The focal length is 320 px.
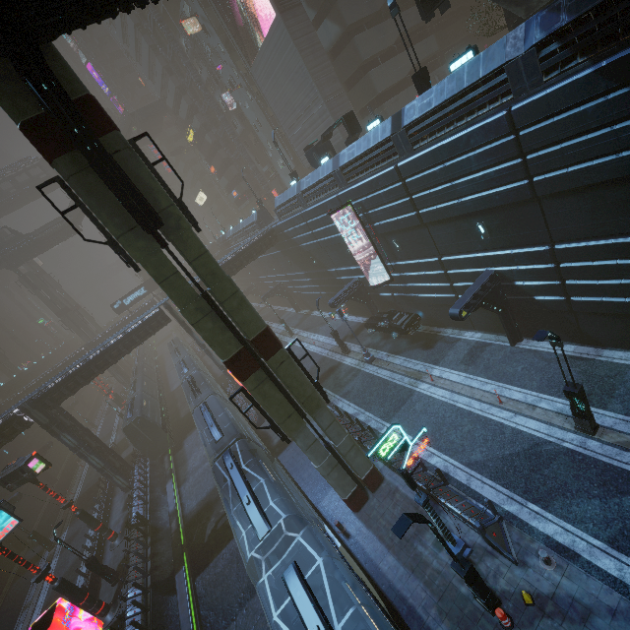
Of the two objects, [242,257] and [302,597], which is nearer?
[302,597]

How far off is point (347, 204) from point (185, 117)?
49075 millimetres

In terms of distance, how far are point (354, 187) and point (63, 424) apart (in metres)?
30.6

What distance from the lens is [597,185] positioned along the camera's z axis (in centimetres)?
1141

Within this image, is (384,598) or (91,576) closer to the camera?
(384,598)

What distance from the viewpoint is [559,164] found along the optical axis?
38.2 ft

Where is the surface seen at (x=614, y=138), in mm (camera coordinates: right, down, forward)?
(9627, -5675, 10117)

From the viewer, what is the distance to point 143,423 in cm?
3095

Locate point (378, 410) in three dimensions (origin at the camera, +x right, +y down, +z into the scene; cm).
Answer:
(406, 613, 2012)

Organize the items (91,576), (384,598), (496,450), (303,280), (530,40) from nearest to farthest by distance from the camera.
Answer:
(530,40)
(384,598)
(496,450)
(91,576)
(303,280)

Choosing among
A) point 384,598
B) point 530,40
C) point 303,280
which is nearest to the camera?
point 530,40

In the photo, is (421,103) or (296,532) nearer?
(296,532)

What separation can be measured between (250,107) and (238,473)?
156 ft

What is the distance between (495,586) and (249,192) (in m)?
58.6

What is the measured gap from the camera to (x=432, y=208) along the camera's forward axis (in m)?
17.1

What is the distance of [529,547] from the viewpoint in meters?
10.9

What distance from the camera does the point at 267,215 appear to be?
37875 mm

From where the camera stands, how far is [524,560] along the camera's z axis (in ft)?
35.0

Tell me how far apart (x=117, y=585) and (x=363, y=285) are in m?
27.2

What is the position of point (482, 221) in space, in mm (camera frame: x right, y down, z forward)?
(8321, -4612, 15617)

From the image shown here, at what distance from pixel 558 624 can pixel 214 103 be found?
2369 inches

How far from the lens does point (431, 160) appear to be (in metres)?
15.3

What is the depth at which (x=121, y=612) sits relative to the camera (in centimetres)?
1839
